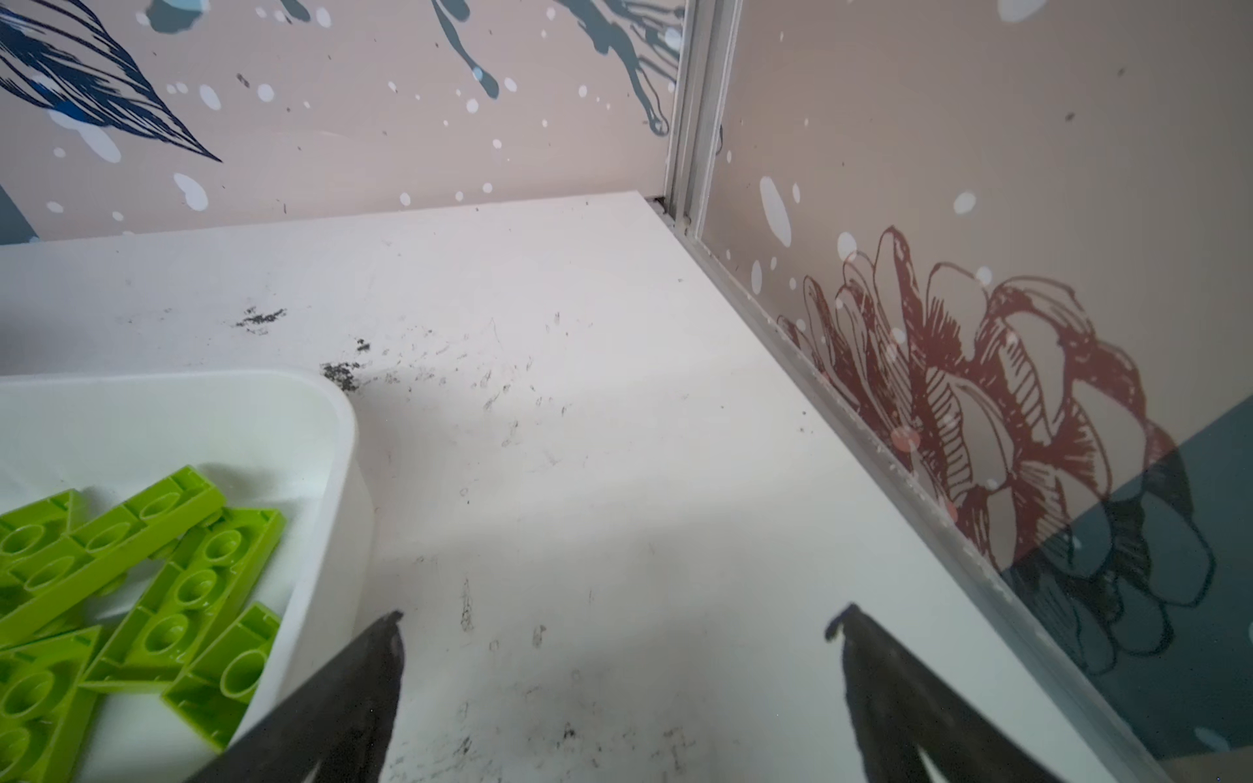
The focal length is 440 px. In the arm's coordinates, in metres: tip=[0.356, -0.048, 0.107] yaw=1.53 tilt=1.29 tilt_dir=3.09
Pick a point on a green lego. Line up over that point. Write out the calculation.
Green lego: at (189, 605)
Spot straight below the gripper: (608, 739)
Error right in the image ≈ -0.160 m
Error up in the image ≈ 0.036 m
Image right, in the arm's axes = (cos(yaw), sin(yaw)) = (cos(1.53), sin(1.53)) = (0.041, 0.999)
Image up, in the arm's axes = (-sin(yaw), cos(yaw)) = (-0.999, 0.041)
Move = error right * image right + error up * image up = -0.160 * (0.041, 0.999) + 0.036 * (-0.999, 0.041) = (-0.043, -0.158) m
New position = tip + move = (0.356, -0.048) + (-0.043, -0.158) = (0.313, -0.206) m
Length of the move = sqrt((-0.043)^2 + (-0.158)^2) = 0.164 m
Lined up already (within 0.02 m)? 0.164 >= 0.02, so no
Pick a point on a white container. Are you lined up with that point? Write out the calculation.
White container: at (263, 428)
Spot straight below the gripper: (608, 739)
Error right in the image ≈ -0.152 m
Error up in the image ≈ 0.094 m
Image right, in the arm's axes = (cos(yaw), sin(yaw)) = (cos(1.53), sin(1.53)) = (0.041, 0.999)
Image up, in the arm's axes = (-sin(yaw), cos(yaw)) = (-0.999, 0.041)
Move = error right * image right + error up * image up = -0.152 * (0.041, 0.999) + 0.094 * (-0.999, 0.041) = (-0.100, -0.148) m
New position = tip + move = (0.356, -0.048) + (-0.100, -0.148) = (0.256, -0.196) m
Length of the move = sqrt((-0.100)^2 + (-0.148)^2) = 0.179 m
Lined up (within 0.02 m)? 0.179 >= 0.02, so no
